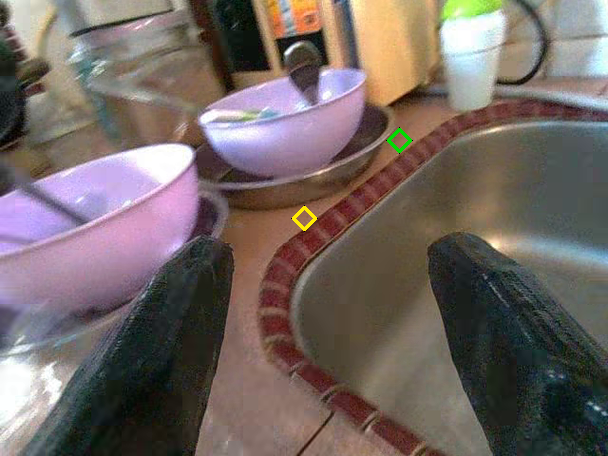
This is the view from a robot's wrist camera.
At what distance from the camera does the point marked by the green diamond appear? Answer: about 13.8 inches
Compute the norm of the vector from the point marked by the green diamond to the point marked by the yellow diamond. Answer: about 5.3 inches
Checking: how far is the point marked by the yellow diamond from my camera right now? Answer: about 10.9 inches
